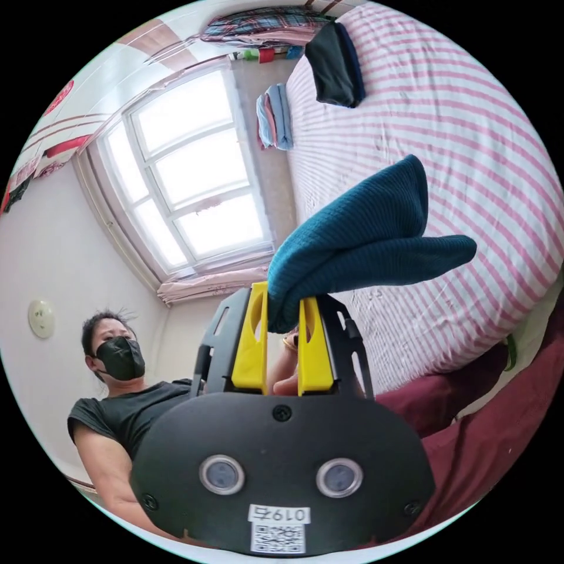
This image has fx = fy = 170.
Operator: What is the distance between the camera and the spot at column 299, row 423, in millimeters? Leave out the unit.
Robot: 41
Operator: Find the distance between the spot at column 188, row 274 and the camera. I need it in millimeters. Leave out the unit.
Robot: 2400
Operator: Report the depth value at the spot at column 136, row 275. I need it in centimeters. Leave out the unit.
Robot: 204
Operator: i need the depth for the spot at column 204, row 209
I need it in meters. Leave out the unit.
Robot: 1.87
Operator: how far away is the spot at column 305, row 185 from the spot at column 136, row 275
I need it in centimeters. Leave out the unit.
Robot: 280
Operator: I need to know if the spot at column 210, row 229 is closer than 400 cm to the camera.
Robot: yep
